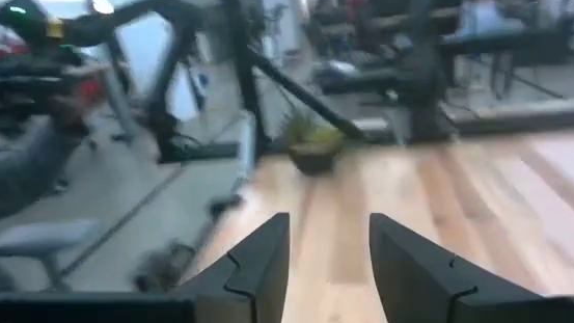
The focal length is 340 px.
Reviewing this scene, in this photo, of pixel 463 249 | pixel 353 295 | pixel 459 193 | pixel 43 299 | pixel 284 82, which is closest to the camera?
pixel 43 299

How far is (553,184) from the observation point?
481mm

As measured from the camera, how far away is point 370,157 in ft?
2.269

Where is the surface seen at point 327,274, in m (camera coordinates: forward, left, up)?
(0.399, -0.049, -0.136)

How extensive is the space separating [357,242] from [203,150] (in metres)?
0.533

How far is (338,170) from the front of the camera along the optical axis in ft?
2.154

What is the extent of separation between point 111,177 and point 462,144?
129.52 inches

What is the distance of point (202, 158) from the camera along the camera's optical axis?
2.768 ft

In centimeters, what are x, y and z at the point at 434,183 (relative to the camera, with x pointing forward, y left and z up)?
(54.8, -24.6, -3.6)

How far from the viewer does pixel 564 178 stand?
0.490m

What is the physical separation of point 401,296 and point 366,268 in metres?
0.338

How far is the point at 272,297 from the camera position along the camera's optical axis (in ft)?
0.243

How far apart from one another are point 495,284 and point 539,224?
449 mm

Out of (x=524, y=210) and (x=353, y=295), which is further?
(x=524, y=210)

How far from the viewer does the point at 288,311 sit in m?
0.359

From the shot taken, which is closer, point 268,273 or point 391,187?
point 268,273

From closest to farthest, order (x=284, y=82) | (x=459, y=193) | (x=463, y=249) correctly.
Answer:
(x=463, y=249), (x=459, y=193), (x=284, y=82)

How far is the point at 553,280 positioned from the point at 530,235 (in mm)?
77

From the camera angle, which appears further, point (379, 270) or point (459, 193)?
point (459, 193)

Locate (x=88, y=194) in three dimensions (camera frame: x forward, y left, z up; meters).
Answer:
(2.930, 1.710, -0.287)

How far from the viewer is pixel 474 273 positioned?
0.210 feet

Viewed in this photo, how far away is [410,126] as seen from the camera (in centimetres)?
71.8

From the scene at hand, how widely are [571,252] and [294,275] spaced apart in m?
0.314
